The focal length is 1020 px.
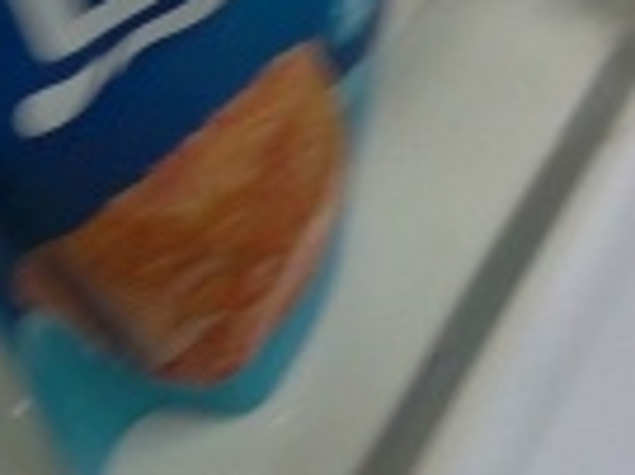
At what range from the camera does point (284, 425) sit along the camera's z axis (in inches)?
10.10

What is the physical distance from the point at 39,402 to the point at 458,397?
0.119 m

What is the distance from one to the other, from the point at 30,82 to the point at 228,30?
0.127 ft

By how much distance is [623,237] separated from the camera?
0.297 m

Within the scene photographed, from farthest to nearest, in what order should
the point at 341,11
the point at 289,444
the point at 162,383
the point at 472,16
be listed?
the point at 472,16 → the point at 289,444 → the point at 162,383 → the point at 341,11

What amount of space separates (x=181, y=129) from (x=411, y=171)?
14.3 cm

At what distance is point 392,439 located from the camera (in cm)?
25.7

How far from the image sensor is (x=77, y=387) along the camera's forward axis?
197 millimetres

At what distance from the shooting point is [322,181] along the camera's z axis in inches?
8.52

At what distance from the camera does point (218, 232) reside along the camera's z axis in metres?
0.192

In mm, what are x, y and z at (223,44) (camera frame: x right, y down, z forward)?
(-16, -31, 166)

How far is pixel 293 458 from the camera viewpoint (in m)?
0.252

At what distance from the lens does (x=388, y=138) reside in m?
0.308

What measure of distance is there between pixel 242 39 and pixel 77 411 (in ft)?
0.269

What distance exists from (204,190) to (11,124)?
0.157 ft

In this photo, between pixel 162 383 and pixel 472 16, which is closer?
pixel 162 383

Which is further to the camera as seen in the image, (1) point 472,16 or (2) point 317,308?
(1) point 472,16

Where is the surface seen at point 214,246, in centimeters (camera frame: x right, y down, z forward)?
(-2.0, 0.2, 19.3)

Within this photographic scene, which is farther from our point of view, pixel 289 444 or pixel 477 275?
pixel 477 275

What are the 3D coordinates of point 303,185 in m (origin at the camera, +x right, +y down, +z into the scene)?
(-0.004, -0.010, 0.210)

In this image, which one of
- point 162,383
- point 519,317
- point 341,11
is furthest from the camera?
point 519,317

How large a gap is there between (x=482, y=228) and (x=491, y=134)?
0.033 meters

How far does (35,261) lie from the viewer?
0.162 metres
